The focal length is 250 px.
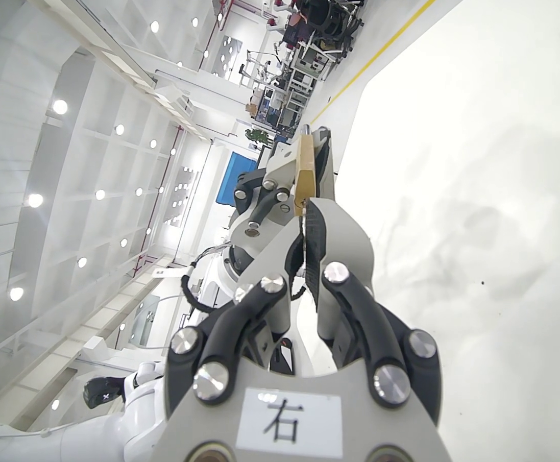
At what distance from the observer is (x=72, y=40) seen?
8.436 feet

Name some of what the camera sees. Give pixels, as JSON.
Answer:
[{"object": "key", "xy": [300, 215]}]

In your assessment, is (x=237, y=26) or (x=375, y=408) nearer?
(x=375, y=408)

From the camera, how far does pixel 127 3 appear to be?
120.32 inches

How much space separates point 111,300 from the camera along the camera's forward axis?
5.059 meters

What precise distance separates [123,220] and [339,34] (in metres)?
5.406

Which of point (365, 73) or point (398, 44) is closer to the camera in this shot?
point (398, 44)

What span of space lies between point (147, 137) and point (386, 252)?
5859 millimetres

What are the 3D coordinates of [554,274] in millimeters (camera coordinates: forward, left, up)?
(136, -172, -28)

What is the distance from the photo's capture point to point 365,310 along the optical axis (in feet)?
0.251

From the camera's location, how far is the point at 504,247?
6.76 inches

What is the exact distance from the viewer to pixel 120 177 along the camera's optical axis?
4.541 meters

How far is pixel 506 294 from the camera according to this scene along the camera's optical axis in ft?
0.536

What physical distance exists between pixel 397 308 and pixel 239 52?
22.901ft

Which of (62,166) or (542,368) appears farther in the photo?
(62,166)

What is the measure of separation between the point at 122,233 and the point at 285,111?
4416 mm

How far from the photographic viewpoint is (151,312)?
5704 millimetres

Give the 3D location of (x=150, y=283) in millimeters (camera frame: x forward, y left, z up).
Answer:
(5714, 2965, -1180)
